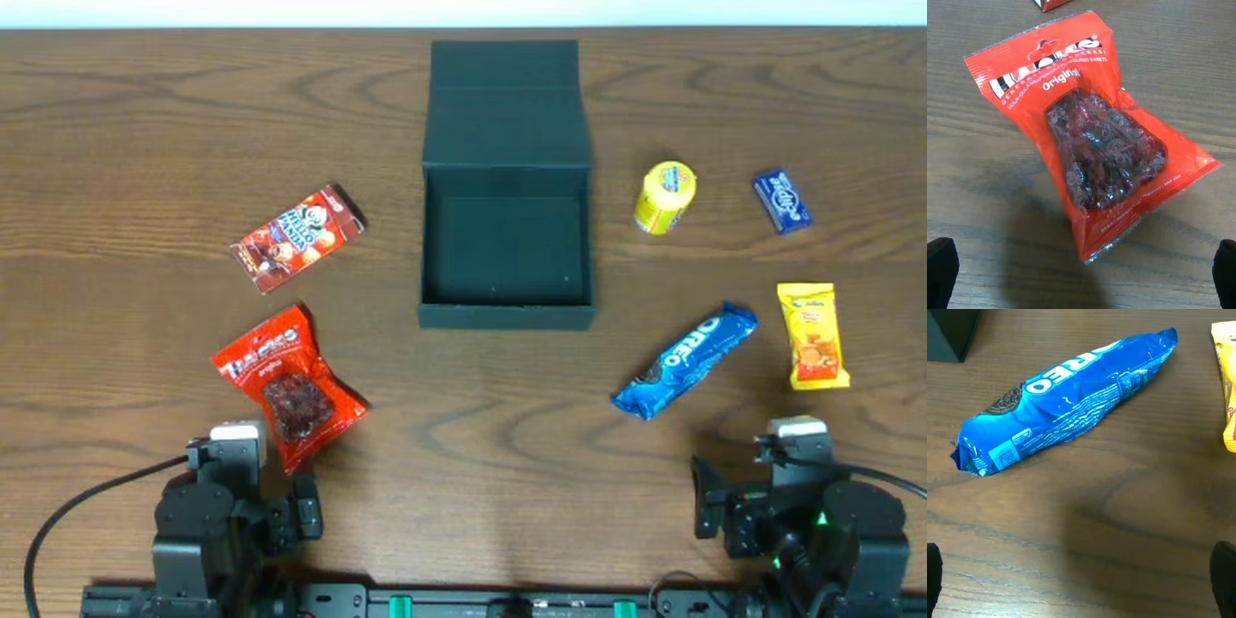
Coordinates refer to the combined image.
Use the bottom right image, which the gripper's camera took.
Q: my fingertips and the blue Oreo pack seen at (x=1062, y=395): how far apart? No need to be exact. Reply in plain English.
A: The distance separating the blue Oreo pack seen at (x=1062, y=395) from the fingertips is 13 centimeters.
